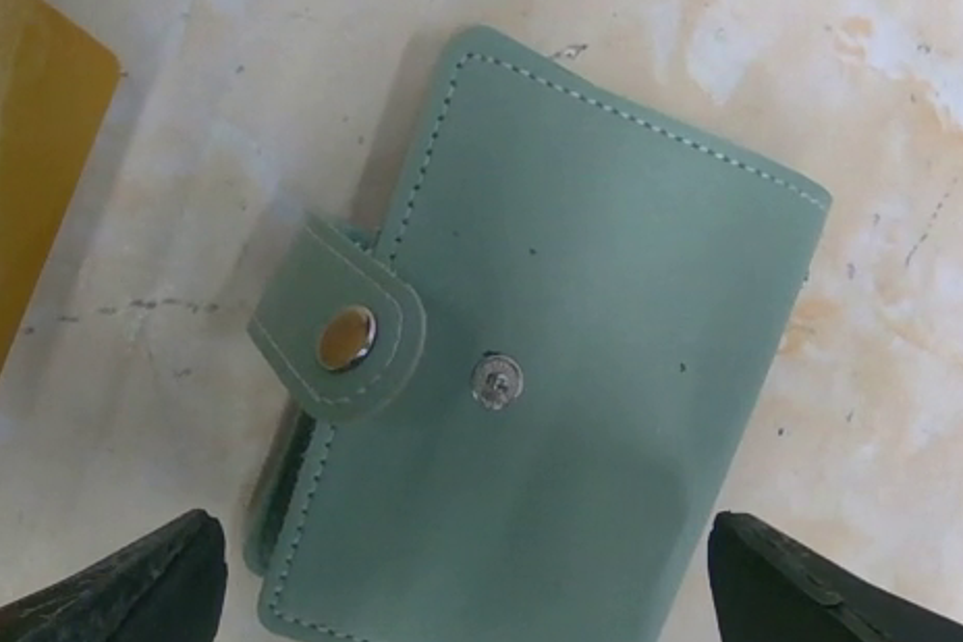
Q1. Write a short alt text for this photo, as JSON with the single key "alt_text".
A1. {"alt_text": "A green wallet-like case with an open snap strap on a pale mottled surface, seen between two dark gripper fingers"}

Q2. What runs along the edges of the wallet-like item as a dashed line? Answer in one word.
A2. Stitching

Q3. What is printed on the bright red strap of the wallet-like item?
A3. The strap is green, not red.

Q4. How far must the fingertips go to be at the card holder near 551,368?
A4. About 2.9 cm straight-line.

